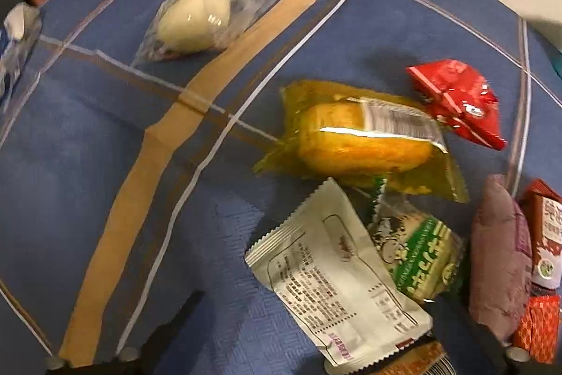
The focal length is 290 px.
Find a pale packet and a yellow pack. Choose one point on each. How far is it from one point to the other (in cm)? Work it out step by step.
Pale packet: pixel (320, 262), depth ≈ 12.2 cm
Yellow pack: pixel (351, 135), depth ≈ 12.7 cm
Difference in the image plane ≈ 5.8 cm
Depth difference = 12.7 − 12.2 = 0.5 cm
Total distance = √(difference in the image plane² + depth difference²) = √(5.8² + 0.5²) = 5.8 cm
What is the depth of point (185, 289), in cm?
13.7
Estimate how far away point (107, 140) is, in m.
0.147
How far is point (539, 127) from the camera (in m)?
0.204
